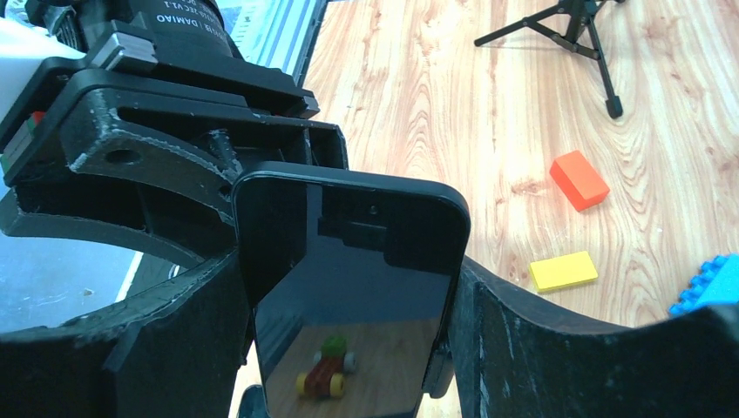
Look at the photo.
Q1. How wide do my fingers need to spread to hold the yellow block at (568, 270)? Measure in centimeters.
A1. 2.5 centimeters

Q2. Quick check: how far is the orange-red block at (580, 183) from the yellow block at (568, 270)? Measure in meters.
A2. 0.083 meters

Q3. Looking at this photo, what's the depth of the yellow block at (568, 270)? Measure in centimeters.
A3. 32.3 centimeters

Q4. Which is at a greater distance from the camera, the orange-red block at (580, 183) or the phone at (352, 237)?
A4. The orange-red block

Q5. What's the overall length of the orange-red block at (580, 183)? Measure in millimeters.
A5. 55 millimeters

